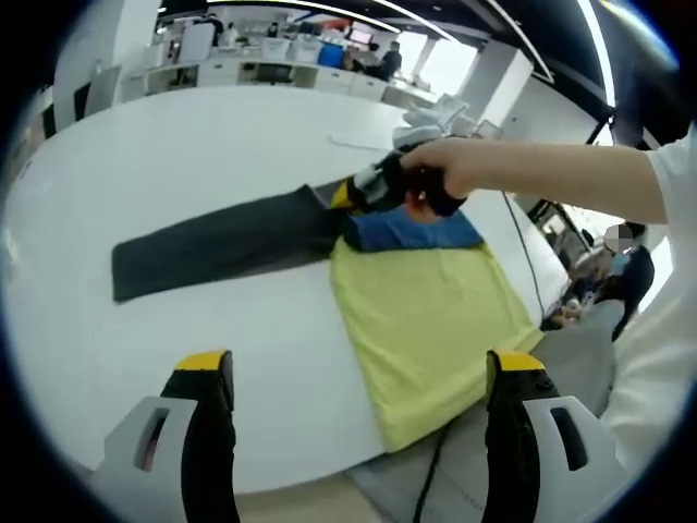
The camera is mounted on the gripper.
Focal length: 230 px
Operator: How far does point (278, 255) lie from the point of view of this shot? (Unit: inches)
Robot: ~10.7 in
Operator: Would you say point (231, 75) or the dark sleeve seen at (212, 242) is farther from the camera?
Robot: point (231, 75)
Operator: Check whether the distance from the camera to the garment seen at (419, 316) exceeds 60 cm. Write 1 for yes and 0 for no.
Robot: 0
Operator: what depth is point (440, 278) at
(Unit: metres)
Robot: ~0.339 m
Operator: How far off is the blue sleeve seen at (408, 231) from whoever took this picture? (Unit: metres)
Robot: ~0.381 m
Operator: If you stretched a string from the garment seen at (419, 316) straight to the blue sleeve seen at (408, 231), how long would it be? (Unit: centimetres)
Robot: ~15.4 cm
